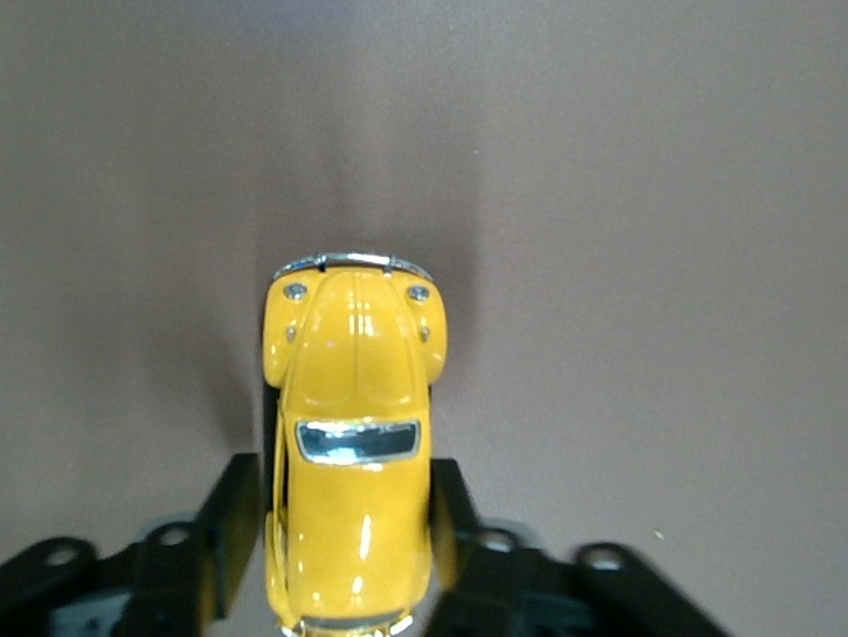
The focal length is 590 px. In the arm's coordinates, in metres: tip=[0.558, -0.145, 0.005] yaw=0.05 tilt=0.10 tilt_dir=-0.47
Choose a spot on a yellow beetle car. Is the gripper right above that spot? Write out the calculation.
Yellow beetle car: at (351, 440)
Where the gripper would land: (348, 488)
Error right in the image ≈ 0.001 m
Error up in the image ≈ 0.026 m
Image right, in the arm's axes = (cos(yaw), sin(yaw)) = (cos(0.05), sin(0.05)) = (0.999, 0.050)
Image up, in the arm's axes = (-sin(yaw), cos(yaw)) = (-0.050, 0.999)
Move = error right · image right + error up · image up = 0.001 · (0.999, 0.050) + 0.026 · (-0.050, 0.999) = (0.000, 0.026) m
Goal = tip + move = (0.558, -0.145) + (0.000, 0.026) = (0.558, -0.119) m
Length of the move = √(0.000² + 0.026²) = 0.026 m
Lined up (within 0.02 m)? 0.026 ≥ 0.02, so no
